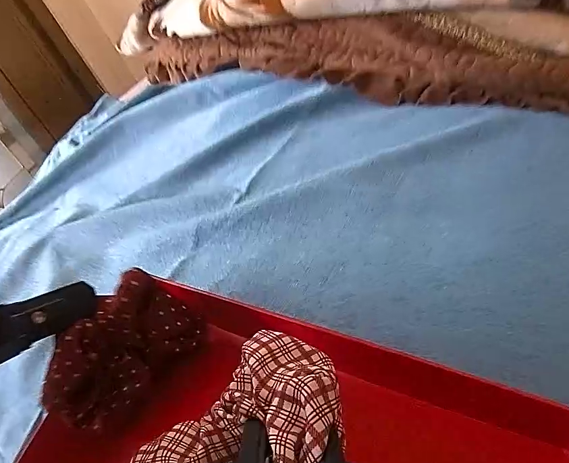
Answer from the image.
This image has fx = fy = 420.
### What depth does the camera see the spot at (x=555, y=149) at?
Somewhere near 246 millimeters.

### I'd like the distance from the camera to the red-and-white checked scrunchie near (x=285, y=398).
The red-and-white checked scrunchie near (x=285, y=398) sits about 116 millimeters away.

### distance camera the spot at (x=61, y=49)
That's 906 millimeters.

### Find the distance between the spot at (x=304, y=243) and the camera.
I'd estimate 257 millimeters.

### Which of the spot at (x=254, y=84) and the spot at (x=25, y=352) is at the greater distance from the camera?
Farther: the spot at (x=254, y=84)

